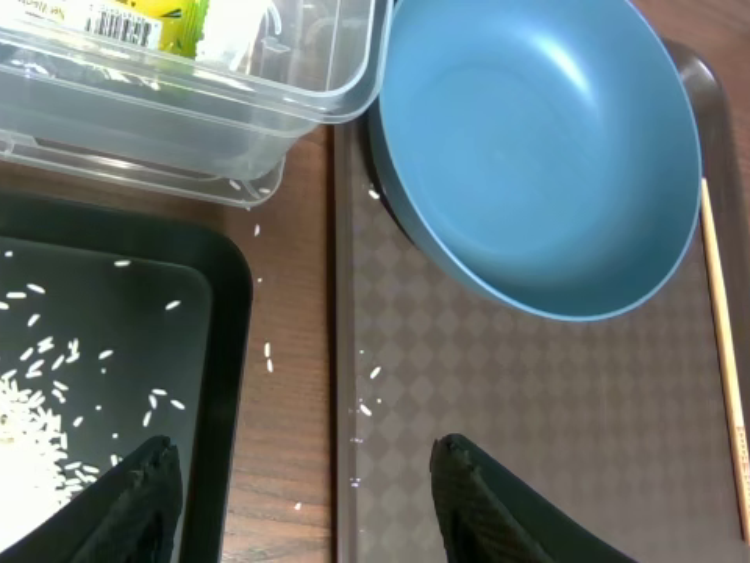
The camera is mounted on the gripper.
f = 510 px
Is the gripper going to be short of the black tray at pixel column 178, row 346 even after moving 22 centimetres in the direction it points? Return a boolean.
false
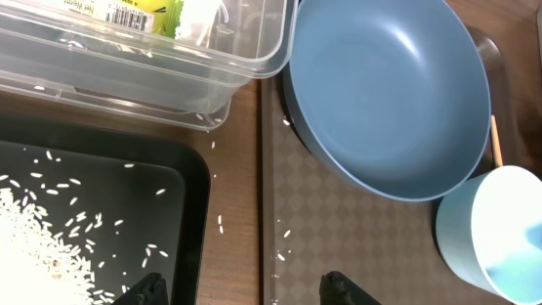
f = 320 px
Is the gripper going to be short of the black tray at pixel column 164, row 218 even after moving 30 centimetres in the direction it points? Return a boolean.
false
